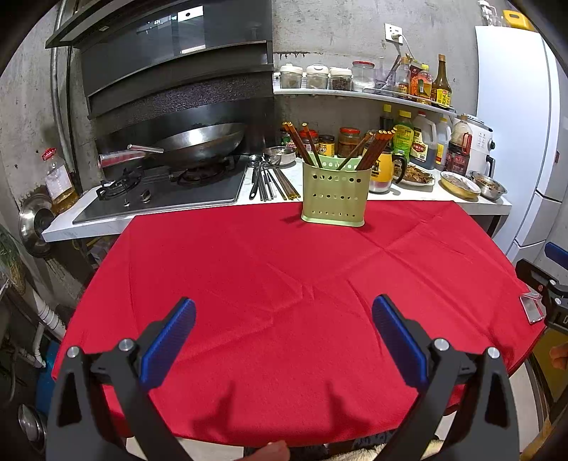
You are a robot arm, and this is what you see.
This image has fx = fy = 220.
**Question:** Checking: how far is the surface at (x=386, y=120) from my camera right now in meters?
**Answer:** 0.757 m.

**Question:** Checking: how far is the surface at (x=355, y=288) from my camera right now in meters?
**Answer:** 0.331 m.

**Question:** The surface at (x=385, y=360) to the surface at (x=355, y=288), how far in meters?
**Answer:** 0.128 m.

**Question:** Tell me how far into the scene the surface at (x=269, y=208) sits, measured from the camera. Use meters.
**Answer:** 0.531 m.

